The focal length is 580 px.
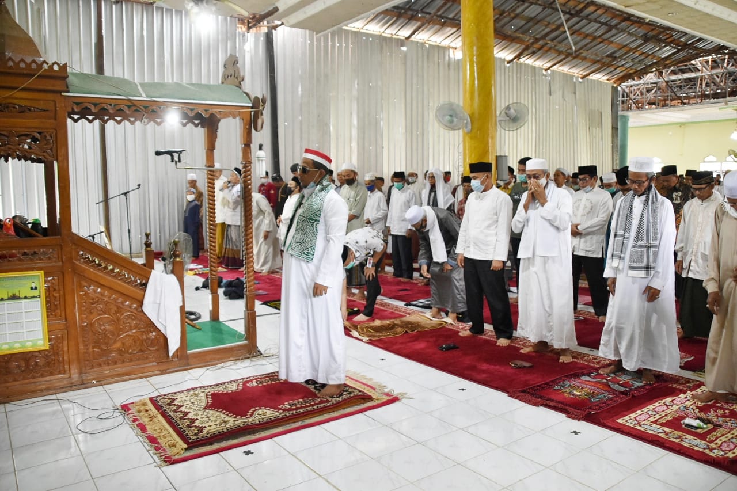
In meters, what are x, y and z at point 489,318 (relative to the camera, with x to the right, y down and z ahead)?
(1.22, 0.74, 5.81)

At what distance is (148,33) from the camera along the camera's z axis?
966 centimetres

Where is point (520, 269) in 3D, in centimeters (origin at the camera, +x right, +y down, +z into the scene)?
(121, 19, 458)

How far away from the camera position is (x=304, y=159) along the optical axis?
3578 mm

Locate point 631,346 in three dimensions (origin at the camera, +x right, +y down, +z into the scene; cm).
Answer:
(173, 67, 379)

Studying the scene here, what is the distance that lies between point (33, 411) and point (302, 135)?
8.22m

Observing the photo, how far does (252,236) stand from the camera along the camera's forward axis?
453cm

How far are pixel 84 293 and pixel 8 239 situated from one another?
54 cm

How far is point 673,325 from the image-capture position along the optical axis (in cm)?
374

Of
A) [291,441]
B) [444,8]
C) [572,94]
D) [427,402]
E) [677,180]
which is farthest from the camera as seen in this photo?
[572,94]

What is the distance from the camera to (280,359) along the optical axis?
3668 mm

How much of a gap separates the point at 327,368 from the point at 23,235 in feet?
7.28

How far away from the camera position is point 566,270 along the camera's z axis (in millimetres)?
4344

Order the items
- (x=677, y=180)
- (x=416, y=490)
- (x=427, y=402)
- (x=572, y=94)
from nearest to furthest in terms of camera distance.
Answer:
(x=416, y=490) → (x=427, y=402) → (x=677, y=180) → (x=572, y=94)

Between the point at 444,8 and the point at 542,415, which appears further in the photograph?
the point at 444,8

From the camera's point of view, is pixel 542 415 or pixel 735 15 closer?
pixel 542 415

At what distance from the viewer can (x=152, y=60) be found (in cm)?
970

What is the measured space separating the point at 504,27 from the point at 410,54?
2086 millimetres

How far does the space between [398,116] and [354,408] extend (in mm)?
9526

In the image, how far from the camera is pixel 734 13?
9633 millimetres

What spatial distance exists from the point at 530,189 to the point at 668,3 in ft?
21.6

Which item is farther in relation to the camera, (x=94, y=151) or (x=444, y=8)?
(x=444, y=8)

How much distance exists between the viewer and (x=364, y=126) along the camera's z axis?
11734 mm
